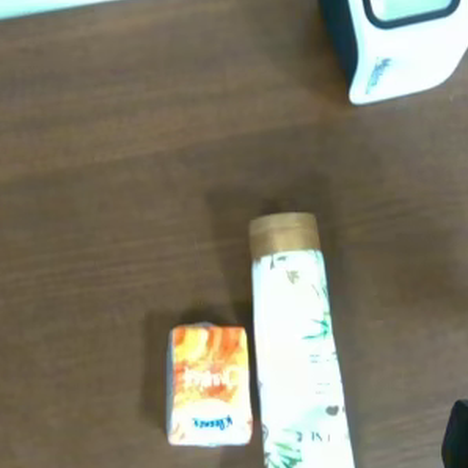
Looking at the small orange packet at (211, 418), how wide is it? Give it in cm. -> 5 centimeters
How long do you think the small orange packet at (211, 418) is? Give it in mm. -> 77 millimeters
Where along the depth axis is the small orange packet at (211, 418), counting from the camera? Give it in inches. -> 13 inches
